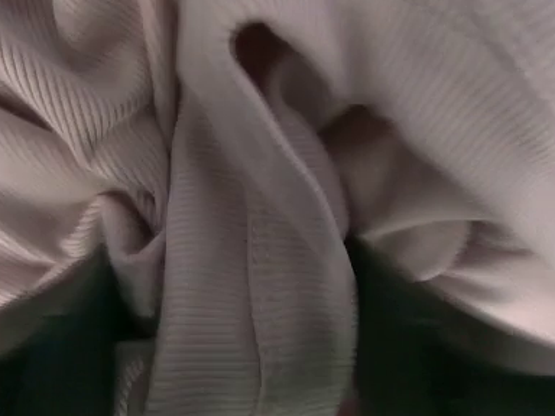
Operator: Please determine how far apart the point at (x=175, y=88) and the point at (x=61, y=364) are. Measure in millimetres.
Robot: My estimate is 54 mm.
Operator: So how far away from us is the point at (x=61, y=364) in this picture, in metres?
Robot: 0.077 m, roughly.
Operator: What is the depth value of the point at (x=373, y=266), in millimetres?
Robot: It's about 118 mm away.
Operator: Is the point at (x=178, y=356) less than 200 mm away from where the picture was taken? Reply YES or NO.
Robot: YES
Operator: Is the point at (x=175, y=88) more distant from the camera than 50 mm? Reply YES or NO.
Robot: YES
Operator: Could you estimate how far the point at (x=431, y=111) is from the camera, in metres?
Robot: It's 0.105 m away.
